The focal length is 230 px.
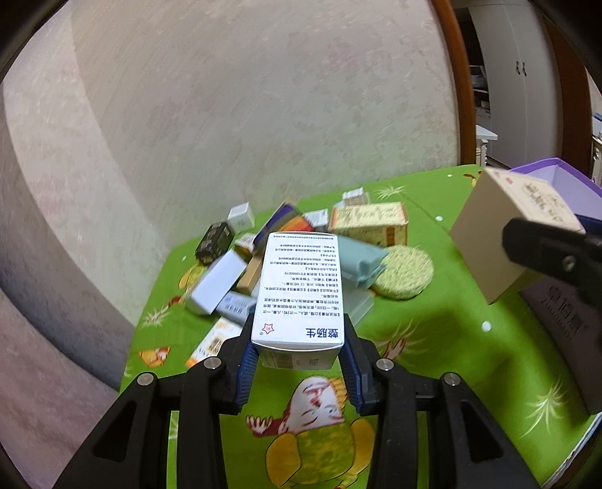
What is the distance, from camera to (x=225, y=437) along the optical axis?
0.564 feet

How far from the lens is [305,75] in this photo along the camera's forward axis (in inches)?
12.63

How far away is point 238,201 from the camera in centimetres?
46.8

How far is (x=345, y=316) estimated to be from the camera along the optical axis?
11.2 cm

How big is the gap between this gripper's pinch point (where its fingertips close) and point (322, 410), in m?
0.114

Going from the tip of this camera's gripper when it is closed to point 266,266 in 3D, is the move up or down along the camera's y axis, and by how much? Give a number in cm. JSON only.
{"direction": "up", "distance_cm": 3.0}

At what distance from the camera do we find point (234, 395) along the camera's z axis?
0.219 ft

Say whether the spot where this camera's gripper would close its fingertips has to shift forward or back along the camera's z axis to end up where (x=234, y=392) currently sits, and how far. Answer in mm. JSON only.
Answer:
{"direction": "back", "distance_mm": 63}

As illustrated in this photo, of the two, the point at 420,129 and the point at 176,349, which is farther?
the point at 420,129

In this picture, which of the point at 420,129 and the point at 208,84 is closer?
the point at 208,84

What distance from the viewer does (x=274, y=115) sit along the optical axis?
367 millimetres

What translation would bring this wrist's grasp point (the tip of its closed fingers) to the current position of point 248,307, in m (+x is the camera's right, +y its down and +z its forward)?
(-0.056, 0.022, 0.126)

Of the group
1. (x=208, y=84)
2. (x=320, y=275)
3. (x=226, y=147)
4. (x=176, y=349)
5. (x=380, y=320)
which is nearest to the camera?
(x=320, y=275)

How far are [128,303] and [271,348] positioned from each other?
38.0 centimetres

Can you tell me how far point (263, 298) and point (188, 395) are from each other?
56mm

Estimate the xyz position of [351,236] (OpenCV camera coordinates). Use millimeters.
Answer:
(68, -28, 291)

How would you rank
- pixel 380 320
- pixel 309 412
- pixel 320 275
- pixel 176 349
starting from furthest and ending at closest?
1. pixel 176 349
2. pixel 380 320
3. pixel 309 412
4. pixel 320 275

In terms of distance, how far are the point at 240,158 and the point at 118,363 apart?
58.1 centimetres

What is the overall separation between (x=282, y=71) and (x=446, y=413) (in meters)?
0.467

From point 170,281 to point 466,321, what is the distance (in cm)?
47.3

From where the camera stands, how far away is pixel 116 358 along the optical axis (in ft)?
1.318

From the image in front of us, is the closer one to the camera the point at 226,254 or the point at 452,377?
the point at 452,377

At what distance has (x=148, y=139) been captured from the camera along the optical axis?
1.130 ft

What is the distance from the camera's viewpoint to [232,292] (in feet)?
0.942

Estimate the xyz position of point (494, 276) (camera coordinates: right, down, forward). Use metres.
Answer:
(0.096, 0.009, 0.083)

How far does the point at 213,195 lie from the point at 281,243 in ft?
1.265

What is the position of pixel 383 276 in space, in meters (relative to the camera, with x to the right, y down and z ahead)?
(0.096, 0.021, 0.249)
